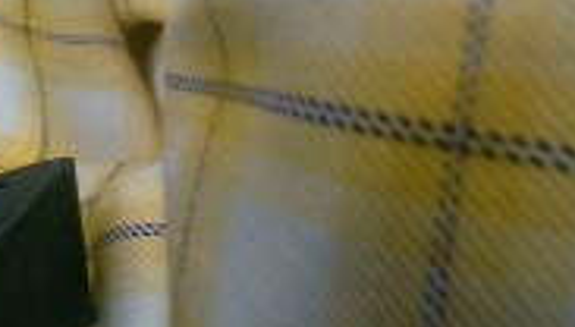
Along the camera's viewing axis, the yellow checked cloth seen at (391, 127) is 5 centimeters out.
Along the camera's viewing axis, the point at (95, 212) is 8 centimeters out.
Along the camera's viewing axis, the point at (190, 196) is 7 centimeters out.
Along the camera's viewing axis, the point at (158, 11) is 12 centimeters out.
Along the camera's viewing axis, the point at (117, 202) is 8 centimeters out.
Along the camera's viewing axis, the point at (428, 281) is 5 centimeters out.
